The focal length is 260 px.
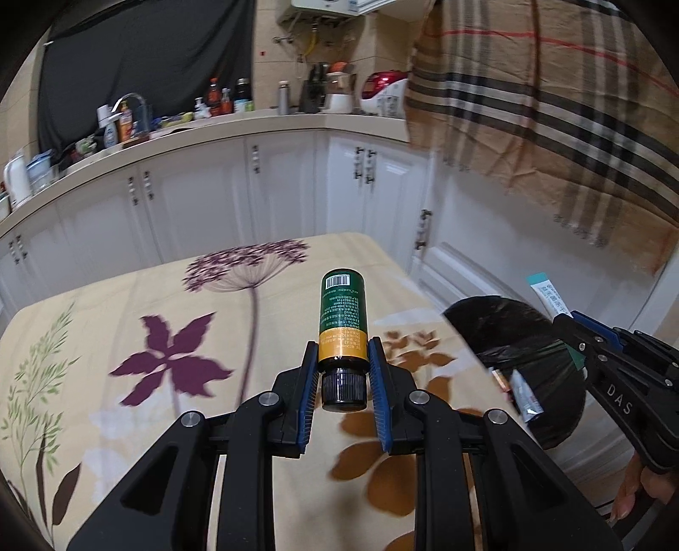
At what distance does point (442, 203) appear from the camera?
1.925 ft

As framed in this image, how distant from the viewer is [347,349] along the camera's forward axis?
107 mm

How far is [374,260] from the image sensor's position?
32.6cm

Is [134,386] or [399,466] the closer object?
[399,466]

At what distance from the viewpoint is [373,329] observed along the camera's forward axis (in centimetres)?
23.7

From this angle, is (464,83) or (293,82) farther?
(293,82)

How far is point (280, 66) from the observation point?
106.7cm

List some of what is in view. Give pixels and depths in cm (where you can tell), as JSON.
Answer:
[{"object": "flowered table", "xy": [127, 318], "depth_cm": 22.6}, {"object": "bin", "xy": [509, 339], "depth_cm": 39.6}, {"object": "plaid cloth", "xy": [552, 106]}, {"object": "cluttered counter", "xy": [170, 123], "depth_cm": 97.3}]

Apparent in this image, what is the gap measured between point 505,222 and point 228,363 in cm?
53.2

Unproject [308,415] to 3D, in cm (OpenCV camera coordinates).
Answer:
(-1.2, 4.4, 7.9)

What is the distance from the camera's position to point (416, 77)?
1.325ft

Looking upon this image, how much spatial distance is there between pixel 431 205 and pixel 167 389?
2.150 feet

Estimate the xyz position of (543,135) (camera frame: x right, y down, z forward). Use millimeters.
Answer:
(319, -237, 269)

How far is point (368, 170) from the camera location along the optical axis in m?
0.800

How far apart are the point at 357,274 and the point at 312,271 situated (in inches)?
6.94

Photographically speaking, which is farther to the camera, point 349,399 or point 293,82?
point 293,82

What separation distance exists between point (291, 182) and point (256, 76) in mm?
792

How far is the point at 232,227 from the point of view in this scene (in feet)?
3.333
